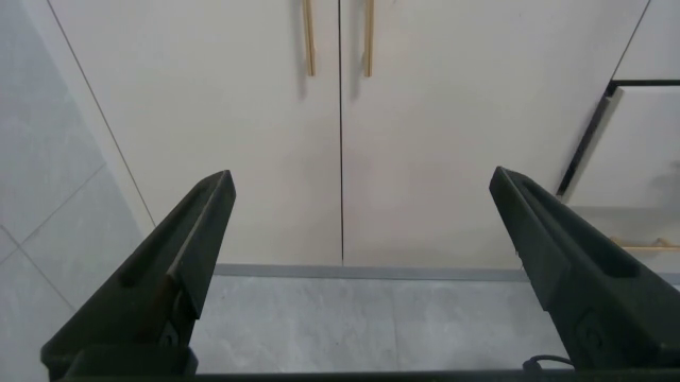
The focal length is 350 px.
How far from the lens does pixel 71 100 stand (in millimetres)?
517

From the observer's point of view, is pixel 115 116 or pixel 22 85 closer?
pixel 22 85

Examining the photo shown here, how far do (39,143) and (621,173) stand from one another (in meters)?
0.87

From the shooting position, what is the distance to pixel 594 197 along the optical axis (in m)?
0.60

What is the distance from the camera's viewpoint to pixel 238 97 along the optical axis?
0.51 metres

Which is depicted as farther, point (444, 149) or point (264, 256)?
point (264, 256)

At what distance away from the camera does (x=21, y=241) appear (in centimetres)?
46.0

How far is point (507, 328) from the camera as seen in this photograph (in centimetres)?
75.2

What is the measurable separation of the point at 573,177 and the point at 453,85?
279mm

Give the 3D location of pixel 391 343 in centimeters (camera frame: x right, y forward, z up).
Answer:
(11.4, 74.0, -31.7)

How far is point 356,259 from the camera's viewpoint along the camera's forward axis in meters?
0.74

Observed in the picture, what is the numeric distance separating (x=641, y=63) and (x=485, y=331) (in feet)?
1.83

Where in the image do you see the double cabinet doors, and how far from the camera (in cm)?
(340, 127), 53.9 cm

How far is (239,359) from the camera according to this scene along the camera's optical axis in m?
0.73

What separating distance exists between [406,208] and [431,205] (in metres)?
0.05

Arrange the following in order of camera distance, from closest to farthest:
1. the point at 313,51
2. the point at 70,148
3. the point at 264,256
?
1. the point at 313,51
2. the point at 70,148
3. the point at 264,256

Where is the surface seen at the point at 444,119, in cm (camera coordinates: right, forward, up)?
(15.9, 52.1, 11.1)

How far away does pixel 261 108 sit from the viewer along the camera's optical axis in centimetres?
52.1
